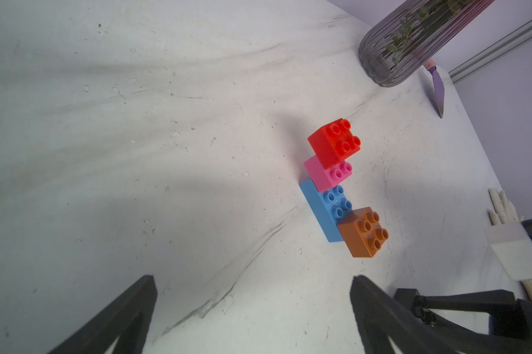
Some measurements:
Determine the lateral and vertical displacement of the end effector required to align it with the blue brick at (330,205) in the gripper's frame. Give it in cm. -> Right: 7.3 centimetres and down: 2.5 centimetres
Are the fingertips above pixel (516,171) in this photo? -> No
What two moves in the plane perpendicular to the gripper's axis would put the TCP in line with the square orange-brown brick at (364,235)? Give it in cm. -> Right: 9.5 centimetres and down: 3.5 centimetres
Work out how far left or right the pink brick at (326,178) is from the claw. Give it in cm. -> Right: 6.3 centimetres
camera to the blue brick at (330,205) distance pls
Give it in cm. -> 19.3 centimetres
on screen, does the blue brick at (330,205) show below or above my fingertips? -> Above
